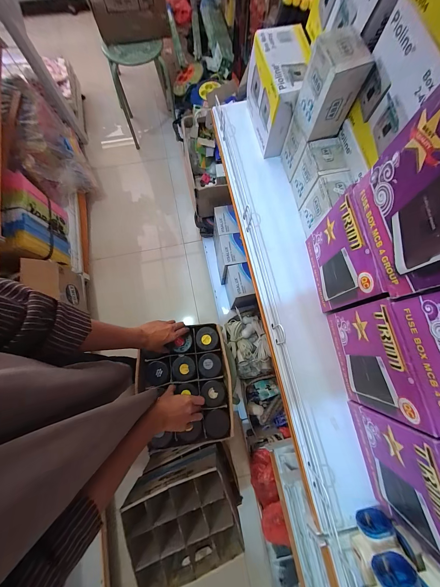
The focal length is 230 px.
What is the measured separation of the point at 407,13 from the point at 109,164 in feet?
6.354

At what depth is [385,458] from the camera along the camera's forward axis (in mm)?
328

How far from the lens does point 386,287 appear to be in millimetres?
268

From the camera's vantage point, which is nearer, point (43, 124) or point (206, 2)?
point (43, 124)

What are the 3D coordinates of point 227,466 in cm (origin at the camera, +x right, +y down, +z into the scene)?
(2.8, 60.3, 78.9)

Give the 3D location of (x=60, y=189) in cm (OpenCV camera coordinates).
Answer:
(-84.2, -54.7, 119.2)

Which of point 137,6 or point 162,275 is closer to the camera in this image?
point 137,6

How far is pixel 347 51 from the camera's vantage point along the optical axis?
314 mm

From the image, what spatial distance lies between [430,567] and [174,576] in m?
0.659

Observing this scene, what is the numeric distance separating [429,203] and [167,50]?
2271mm

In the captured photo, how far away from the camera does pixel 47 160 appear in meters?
1.154

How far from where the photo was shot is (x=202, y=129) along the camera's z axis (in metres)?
0.988

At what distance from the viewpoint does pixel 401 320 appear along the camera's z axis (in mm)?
258

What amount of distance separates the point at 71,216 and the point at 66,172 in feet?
0.756

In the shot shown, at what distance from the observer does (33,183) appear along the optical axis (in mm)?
1093

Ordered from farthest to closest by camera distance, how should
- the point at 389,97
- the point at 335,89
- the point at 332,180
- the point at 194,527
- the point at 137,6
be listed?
the point at 137,6
the point at 194,527
the point at 332,180
the point at 335,89
the point at 389,97

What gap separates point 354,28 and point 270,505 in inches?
46.77

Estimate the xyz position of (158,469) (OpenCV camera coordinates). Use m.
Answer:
(-0.212, 0.604, 0.780)

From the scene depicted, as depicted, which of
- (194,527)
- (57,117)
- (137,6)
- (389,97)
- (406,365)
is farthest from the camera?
(57,117)

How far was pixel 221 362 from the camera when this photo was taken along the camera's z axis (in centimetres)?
59.6

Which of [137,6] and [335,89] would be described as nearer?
[335,89]

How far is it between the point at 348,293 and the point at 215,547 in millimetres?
790

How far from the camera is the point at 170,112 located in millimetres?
1632
